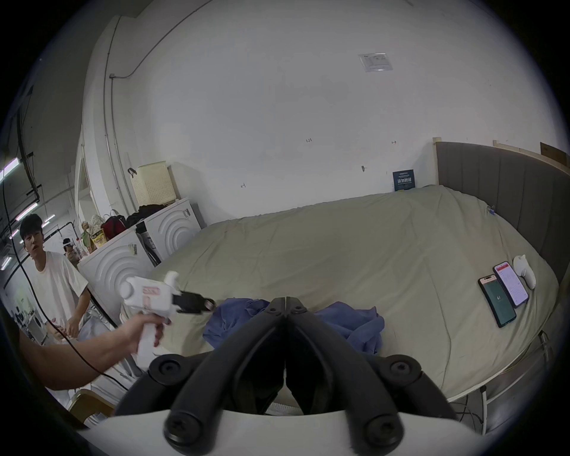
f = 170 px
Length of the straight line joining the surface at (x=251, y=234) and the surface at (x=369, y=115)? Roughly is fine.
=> I'd say 114 centimeters.
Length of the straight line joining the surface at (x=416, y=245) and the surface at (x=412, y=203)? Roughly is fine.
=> I'd say 40 centimeters.
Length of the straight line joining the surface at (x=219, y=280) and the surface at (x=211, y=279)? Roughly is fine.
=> I'd say 5 centimeters.
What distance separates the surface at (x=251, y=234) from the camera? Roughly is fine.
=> It's 100 centimeters away.
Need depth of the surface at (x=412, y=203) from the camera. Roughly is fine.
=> Maybe 72 centimeters.
